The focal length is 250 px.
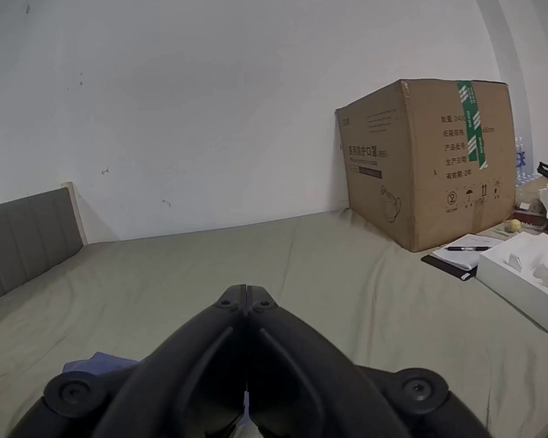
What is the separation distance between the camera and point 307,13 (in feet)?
3.21

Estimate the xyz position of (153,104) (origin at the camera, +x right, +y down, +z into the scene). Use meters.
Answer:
(-0.605, -0.568, 1.059)

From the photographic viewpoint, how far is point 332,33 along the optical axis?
3.332ft

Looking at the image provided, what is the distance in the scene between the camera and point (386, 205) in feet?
2.75

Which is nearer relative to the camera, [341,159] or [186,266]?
[186,266]

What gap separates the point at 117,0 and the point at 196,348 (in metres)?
1.73

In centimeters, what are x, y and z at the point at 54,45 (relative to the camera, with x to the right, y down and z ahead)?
(-137.4, -105.6, 86.2)

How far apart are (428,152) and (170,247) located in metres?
1.03

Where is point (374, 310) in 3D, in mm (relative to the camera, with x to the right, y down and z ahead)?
(213, 194, 483)

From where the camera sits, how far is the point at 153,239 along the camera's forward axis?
46.25 inches

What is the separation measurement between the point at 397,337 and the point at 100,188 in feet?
4.78

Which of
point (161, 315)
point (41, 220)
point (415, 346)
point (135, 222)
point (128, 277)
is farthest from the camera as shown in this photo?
point (135, 222)

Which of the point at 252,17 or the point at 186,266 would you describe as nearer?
the point at 186,266

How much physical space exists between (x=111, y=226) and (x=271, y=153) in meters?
0.99

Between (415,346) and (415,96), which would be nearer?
(415,346)

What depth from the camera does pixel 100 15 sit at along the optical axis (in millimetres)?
858

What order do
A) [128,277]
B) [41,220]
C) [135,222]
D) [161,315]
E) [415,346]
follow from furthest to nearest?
[135,222] → [41,220] → [128,277] → [161,315] → [415,346]

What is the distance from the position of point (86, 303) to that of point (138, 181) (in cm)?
76.1

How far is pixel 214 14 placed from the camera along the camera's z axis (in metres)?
0.95

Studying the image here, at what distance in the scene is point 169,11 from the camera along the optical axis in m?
0.91

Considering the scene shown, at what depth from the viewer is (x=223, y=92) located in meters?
1.07

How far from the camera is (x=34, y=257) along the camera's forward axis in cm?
77.1

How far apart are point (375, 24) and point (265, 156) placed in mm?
975
